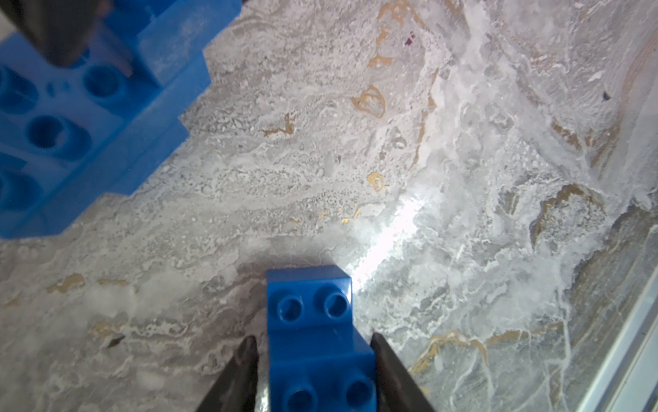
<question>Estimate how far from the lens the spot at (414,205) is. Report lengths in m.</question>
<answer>about 0.130 metres</answer>
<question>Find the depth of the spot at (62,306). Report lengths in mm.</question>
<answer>about 94 millimetres</answer>
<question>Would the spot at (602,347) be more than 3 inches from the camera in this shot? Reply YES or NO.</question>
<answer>YES</answer>
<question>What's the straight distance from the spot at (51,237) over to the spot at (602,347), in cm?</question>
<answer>about 27.1 centimetres</answer>
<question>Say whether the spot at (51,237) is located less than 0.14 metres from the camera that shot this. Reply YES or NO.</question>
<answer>YES</answer>
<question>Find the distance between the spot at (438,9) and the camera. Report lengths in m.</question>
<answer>about 0.133 metres</answer>
